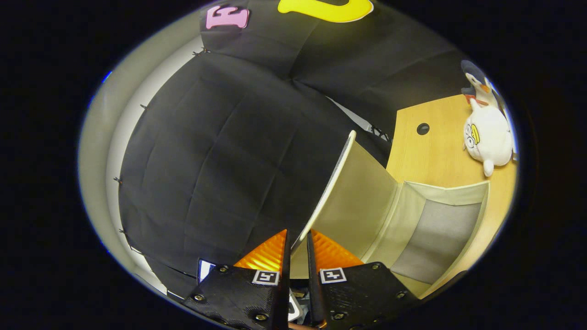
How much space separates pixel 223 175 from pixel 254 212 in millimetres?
285

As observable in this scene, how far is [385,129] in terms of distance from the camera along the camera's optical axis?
848mm

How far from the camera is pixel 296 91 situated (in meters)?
0.797

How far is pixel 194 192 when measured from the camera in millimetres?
673

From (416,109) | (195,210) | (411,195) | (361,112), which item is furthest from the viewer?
(361,112)

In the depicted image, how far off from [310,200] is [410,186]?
643 mm

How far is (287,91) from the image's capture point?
0.786 m

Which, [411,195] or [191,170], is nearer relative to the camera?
[411,195]

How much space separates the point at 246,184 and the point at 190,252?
674mm

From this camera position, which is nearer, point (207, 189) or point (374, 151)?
point (207, 189)

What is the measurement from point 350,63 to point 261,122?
0.585 metres

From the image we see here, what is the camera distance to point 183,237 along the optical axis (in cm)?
62.9

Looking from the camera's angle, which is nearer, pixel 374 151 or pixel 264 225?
pixel 264 225

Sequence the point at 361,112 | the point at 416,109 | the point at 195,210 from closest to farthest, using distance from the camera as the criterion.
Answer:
the point at 416,109 → the point at 195,210 → the point at 361,112

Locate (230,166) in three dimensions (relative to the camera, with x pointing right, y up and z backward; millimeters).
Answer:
(-362, 29, -741)

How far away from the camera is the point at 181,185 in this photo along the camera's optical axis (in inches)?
25.76

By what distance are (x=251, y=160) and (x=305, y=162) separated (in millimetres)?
291

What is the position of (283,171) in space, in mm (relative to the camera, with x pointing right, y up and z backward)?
(-81, -4, -809)

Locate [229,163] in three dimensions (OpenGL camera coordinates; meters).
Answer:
(-0.367, 0.043, -0.739)

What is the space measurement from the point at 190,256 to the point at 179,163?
0.696m

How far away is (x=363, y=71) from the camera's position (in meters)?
0.476

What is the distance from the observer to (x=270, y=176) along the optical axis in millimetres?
794

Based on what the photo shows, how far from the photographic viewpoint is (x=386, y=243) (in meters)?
0.218
